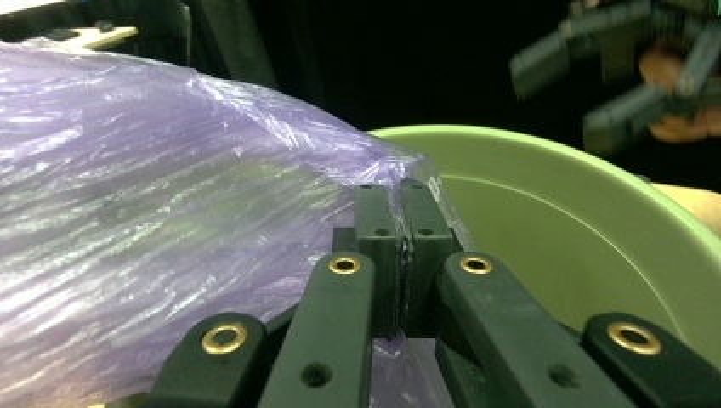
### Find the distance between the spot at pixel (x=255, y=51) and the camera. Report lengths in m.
The range from the camera to the spot at pixel (x=255, y=51) is 1.407 m.

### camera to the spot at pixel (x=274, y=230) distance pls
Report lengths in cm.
In camera coordinates, the spot at pixel (x=274, y=230) has a depth of 15.6 cm.

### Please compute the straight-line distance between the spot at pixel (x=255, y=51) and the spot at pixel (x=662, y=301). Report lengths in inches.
Going straight from the spot at pixel (x=255, y=51) to the spot at pixel (x=662, y=301) covers 59.0 in.

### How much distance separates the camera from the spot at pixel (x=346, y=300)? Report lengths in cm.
The camera sees the spot at pixel (x=346, y=300) at a depth of 6.5 cm.

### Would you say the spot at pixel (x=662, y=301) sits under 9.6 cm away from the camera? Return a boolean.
false

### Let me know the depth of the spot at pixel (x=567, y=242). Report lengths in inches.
The distance between the lens and the spot at pixel (x=567, y=242) is 7.5 in.

